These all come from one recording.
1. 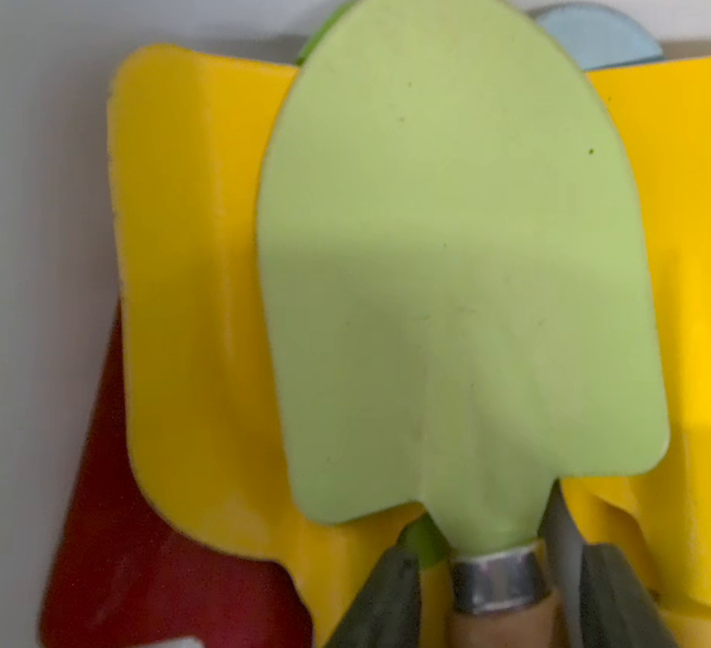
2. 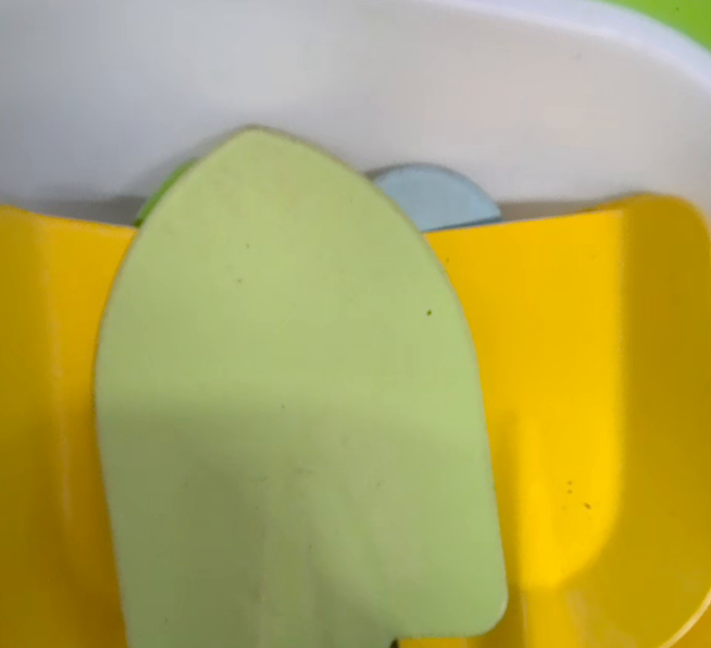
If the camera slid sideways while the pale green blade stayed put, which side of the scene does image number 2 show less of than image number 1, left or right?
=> Left.
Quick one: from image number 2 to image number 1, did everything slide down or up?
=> Up.
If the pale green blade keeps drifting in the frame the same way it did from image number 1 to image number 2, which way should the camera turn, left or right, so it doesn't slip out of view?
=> Left.
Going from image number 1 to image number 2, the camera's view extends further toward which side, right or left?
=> Right.
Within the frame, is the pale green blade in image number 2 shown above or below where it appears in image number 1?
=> Below.
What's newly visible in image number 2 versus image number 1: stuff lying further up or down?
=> Up.
